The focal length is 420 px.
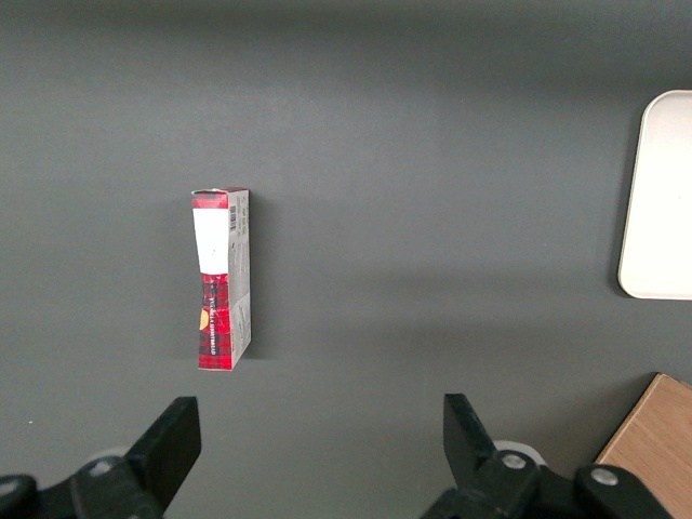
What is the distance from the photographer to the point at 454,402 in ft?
0.427

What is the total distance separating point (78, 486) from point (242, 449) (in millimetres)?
547

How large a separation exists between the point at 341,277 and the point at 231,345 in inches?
6.35

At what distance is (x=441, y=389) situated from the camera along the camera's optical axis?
1.944 ft

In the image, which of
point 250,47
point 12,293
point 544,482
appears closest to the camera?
point 544,482

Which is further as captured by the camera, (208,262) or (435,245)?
(435,245)

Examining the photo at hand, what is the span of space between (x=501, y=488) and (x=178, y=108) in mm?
530

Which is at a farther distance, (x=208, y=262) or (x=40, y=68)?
(x=40, y=68)

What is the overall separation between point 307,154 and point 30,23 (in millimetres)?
345

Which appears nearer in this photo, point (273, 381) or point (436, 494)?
point (273, 381)

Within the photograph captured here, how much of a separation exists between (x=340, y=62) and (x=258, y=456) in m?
0.533

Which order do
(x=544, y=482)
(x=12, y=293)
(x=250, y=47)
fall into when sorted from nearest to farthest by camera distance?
(x=544, y=482) < (x=250, y=47) < (x=12, y=293)

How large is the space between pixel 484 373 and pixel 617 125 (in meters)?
0.355

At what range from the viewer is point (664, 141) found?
513mm

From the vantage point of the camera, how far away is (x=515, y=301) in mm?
552

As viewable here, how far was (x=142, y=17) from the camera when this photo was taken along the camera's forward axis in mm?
481

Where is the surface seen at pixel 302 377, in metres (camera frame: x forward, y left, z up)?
(0.569, 0.064, -0.153)

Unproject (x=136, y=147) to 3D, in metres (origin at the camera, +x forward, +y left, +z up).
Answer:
(0.508, 0.258, 0.143)

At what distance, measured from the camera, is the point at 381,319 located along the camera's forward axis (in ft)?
1.820

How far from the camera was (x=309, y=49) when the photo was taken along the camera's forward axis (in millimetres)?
490

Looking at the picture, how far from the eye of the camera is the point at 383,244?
0.535m

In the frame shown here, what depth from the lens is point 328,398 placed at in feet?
1.885

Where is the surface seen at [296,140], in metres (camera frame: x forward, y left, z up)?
(0.510, 0.064, 0.152)
